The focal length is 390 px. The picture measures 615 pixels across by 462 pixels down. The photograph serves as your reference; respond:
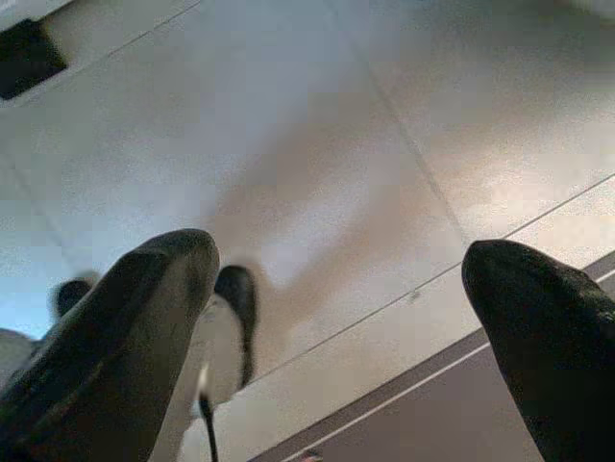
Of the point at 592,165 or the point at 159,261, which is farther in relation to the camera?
the point at 592,165

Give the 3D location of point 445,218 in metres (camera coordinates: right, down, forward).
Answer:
(0.222, -0.013, 0.629)

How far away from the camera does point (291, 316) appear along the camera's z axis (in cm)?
65.1

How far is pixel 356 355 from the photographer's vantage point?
2.101 ft

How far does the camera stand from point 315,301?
0.65 meters

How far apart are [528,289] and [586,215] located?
69.3 centimetres

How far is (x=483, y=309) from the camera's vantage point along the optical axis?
3.75 inches

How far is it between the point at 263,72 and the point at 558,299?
2.130 feet

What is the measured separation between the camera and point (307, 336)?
0.65 m

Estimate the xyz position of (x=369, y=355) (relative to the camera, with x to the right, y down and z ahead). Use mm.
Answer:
(101, 211, 640)

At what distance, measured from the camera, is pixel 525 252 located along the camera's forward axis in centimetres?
8.3

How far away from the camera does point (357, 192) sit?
636mm

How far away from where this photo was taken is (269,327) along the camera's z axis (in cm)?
65.4

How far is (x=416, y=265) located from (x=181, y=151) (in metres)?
0.43

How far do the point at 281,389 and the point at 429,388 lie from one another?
24.1 cm

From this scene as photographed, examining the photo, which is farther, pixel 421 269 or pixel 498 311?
pixel 421 269

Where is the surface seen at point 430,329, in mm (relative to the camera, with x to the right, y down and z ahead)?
(202, 168, 638)

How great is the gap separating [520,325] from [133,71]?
2.340 feet

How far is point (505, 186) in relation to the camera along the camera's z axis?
63.0 cm

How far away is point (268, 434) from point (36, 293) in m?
0.45

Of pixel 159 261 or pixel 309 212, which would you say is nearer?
pixel 159 261
